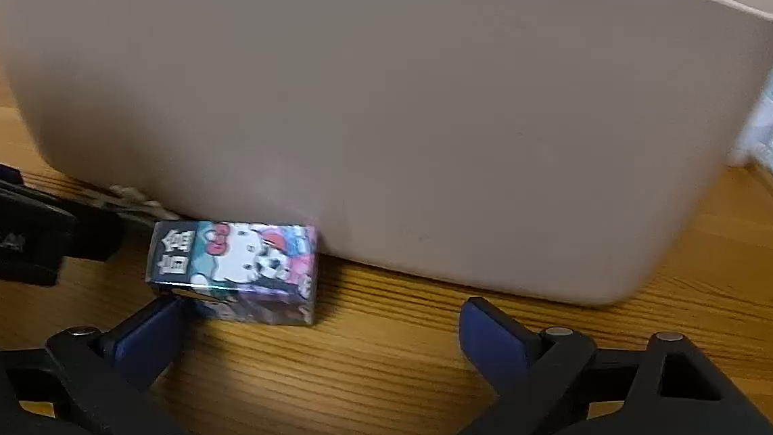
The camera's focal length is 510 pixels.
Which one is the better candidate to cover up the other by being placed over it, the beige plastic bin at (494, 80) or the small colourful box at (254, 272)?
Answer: the beige plastic bin
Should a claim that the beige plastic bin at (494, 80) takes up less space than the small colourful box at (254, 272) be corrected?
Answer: yes
